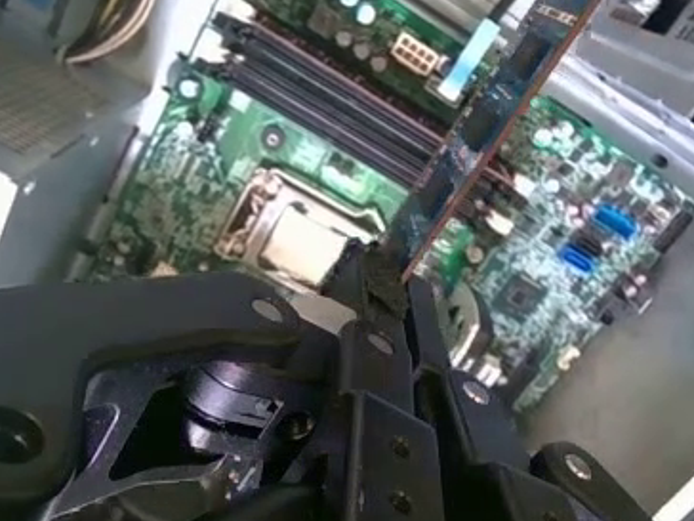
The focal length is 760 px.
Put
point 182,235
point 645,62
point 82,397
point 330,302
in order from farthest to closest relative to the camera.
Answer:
point 182,235 > point 645,62 > point 330,302 > point 82,397

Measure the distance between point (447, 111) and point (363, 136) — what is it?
40 millimetres

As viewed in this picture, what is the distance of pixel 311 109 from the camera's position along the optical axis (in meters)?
0.35

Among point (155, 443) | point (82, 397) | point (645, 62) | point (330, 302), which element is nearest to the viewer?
point (82, 397)

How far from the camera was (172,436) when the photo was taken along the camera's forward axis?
0.338 ft

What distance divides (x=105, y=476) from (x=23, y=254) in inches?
8.21

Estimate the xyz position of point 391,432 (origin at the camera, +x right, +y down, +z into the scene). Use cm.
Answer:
(0.6, 2.1, 9.2)

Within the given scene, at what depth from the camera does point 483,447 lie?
0.11 meters

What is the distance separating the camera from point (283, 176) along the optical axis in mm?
364

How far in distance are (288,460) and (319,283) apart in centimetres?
27.4

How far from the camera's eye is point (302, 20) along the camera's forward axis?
340 mm

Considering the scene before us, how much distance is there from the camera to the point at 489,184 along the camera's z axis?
357mm

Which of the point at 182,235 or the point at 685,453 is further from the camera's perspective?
the point at 182,235

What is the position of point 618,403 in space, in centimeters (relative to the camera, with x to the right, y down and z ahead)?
(12.9, 6.8, 35.1)

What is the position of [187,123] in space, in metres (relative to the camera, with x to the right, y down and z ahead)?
(-0.072, -0.062, 0.350)

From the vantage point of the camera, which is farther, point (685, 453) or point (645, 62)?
point (685, 453)

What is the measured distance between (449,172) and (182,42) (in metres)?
0.23

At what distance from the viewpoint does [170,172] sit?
369 millimetres

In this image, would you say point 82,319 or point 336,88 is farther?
point 336,88

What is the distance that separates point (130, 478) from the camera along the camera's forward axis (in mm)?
94

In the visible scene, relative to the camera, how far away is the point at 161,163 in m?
0.37

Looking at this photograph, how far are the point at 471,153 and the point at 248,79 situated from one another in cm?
21.3

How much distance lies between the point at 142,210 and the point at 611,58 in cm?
22.5
